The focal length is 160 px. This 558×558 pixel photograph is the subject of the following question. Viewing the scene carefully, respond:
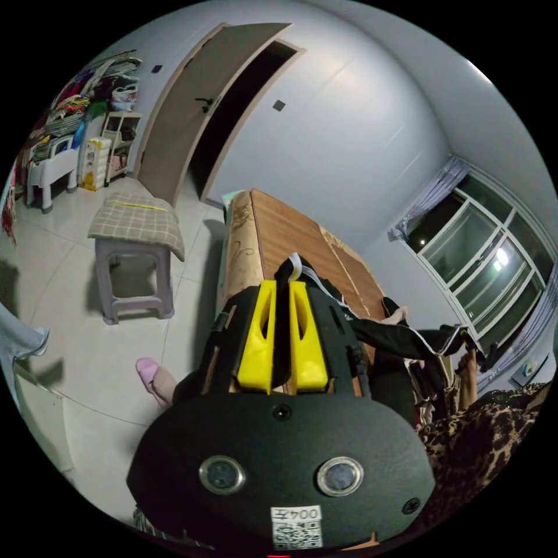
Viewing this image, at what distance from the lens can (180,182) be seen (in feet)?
4.57

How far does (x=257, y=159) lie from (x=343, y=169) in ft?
4.17

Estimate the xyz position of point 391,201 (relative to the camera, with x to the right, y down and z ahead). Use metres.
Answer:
(2.156, -1.503, 2.513)

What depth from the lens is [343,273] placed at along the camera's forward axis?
4.595 ft

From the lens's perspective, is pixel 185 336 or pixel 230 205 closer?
pixel 185 336

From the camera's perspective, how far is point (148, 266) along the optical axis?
1021 millimetres

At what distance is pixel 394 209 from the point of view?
8.686ft

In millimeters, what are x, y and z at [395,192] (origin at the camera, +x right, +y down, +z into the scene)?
(2190, -1642, 2381)

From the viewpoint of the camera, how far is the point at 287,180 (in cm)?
213.5

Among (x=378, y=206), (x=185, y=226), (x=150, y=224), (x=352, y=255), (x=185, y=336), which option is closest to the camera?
(x=150, y=224)

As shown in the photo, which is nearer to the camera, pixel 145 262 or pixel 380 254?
pixel 145 262

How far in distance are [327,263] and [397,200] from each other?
2636 mm

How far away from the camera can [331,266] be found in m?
1.34

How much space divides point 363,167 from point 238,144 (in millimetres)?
1880

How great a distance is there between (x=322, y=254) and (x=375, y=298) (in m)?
0.76

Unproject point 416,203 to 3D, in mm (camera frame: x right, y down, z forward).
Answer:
(2704, -1505, 2349)

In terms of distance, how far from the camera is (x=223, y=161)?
1816mm

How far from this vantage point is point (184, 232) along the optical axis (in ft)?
5.09

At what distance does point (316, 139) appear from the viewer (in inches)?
68.21

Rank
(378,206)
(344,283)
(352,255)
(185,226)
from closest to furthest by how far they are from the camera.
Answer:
(344,283) < (185,226) < (352,255) < (378,206)

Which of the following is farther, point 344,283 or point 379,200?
point 379,200

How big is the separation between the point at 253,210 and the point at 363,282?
1305mm

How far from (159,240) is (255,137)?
1990 millimetres
